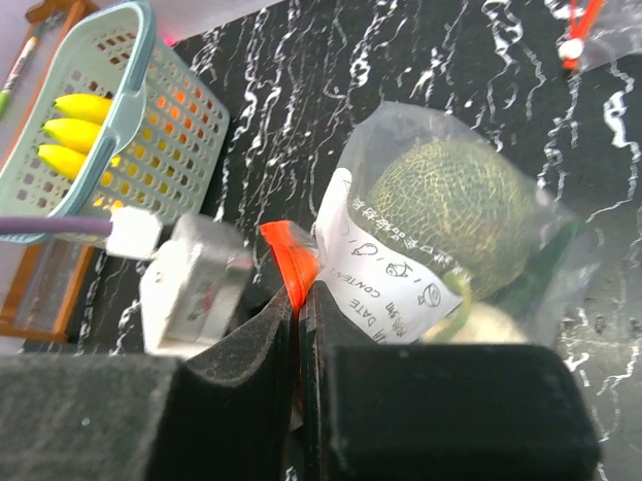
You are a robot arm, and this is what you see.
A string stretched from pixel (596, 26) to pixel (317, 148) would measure 28.8 cm.
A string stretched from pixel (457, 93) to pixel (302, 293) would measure 36.0 cm.
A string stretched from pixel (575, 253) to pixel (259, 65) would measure 48.4 cm.
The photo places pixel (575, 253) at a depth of 31.2 cm.
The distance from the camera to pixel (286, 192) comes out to 48.2 cm.
